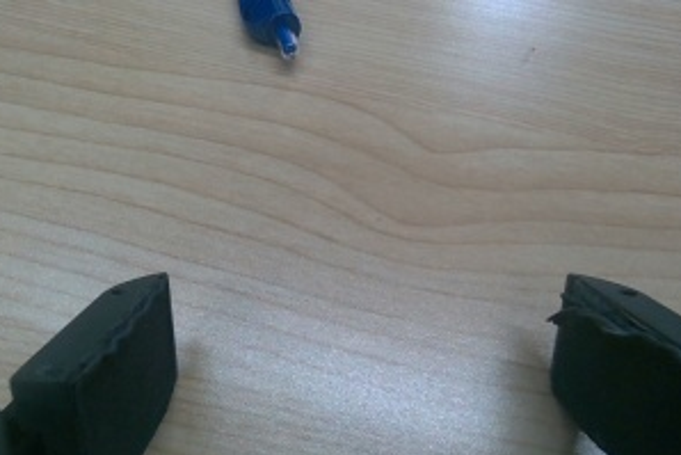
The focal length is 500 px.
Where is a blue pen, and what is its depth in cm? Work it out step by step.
Location: (273, 28)
Edge pixels: (247, 29), (300, 29)
Apparent span = 300 - 247 = 53 px
Physical span ≈ 1.7 cm
Depth = focal length × physical span / apparent span = 500 × 1.7 / 53 = 16.0 cm
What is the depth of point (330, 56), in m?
0.151
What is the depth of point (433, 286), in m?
0.115
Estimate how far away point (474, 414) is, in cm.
10.2
